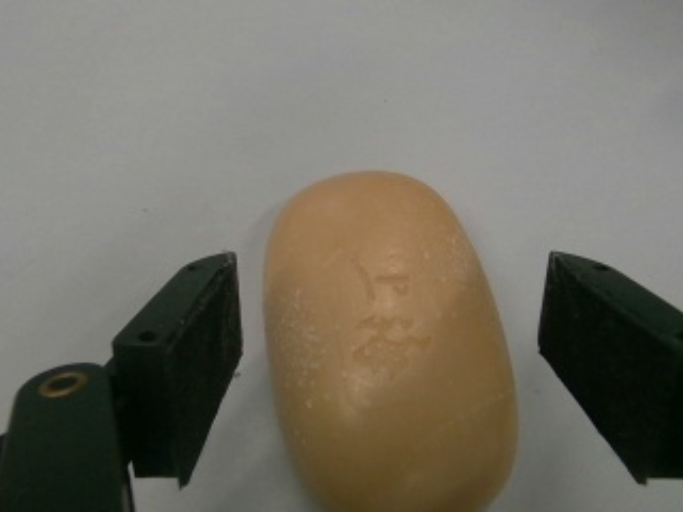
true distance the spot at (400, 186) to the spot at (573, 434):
8 centimetres.
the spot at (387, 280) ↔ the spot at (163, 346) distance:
6 centimetres.
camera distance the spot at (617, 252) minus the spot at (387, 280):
3 centimetres.
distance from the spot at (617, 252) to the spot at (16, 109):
22 centimetres.
